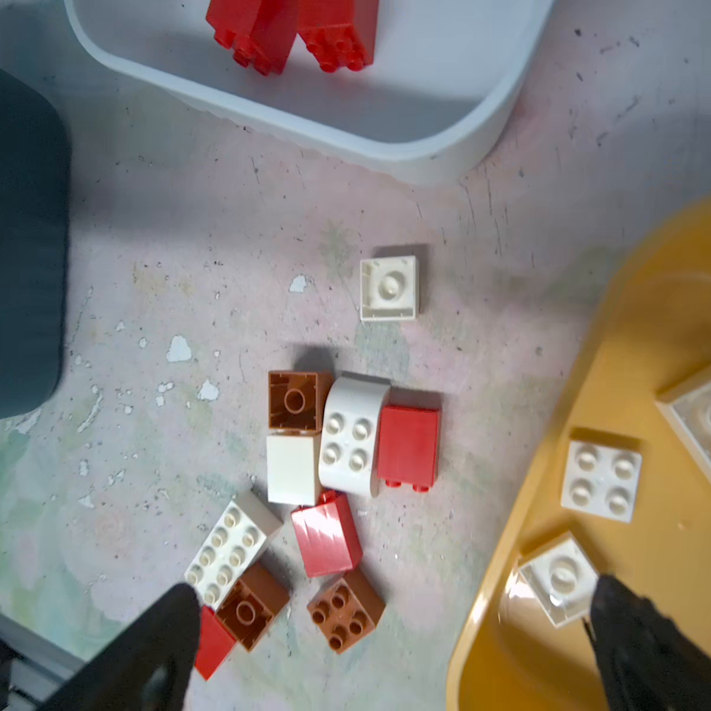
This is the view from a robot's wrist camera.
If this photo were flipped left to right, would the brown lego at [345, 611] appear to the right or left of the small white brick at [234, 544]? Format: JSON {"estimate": "left"}
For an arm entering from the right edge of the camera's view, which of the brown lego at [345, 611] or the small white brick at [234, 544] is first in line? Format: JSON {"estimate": "the brown lego"}
